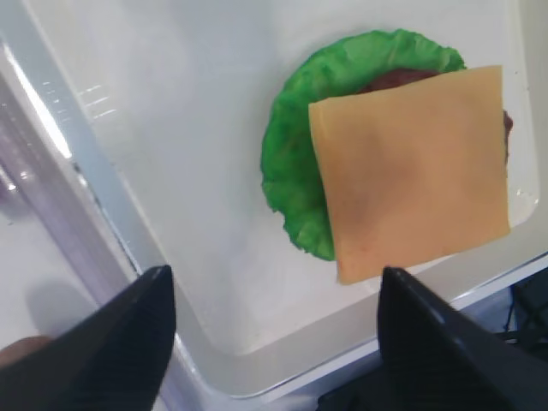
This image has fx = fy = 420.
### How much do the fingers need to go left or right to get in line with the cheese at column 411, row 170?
I'd say 6.1 cm right.

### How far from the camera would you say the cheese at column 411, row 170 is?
Looks like 18.9 cm.

